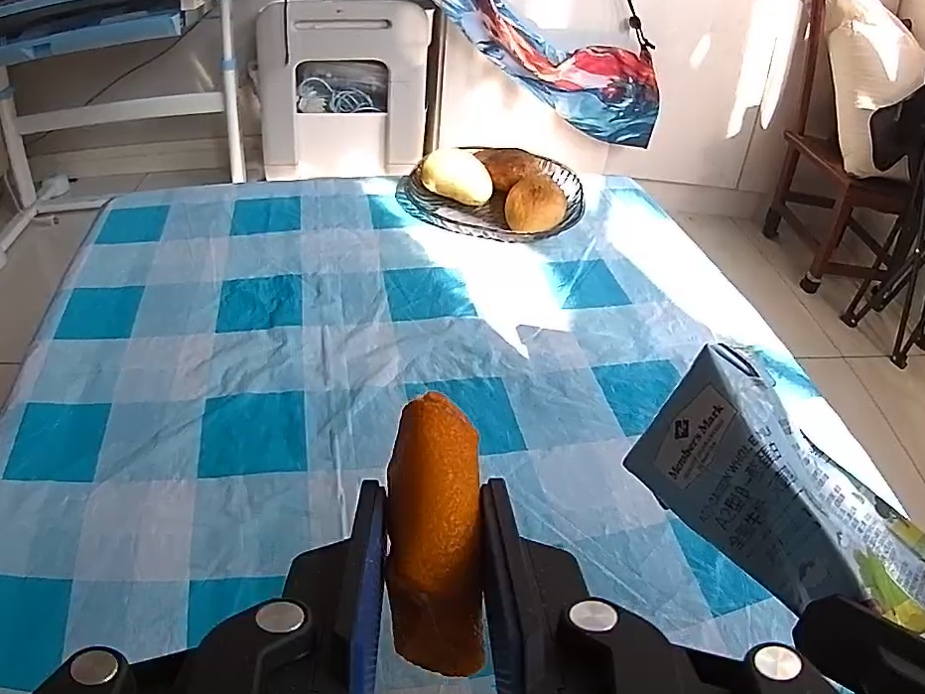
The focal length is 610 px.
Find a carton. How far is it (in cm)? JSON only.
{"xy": [786, 503], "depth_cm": 12.4}
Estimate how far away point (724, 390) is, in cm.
14.0
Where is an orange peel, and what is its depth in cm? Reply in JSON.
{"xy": [435, 534], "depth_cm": 10.2}
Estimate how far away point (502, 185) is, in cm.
48.7
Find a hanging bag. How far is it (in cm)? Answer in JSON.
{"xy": [526, 39], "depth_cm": 109.4}
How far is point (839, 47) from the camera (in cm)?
103.6
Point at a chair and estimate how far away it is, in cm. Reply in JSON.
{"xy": [924, 158], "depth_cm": 81.2}
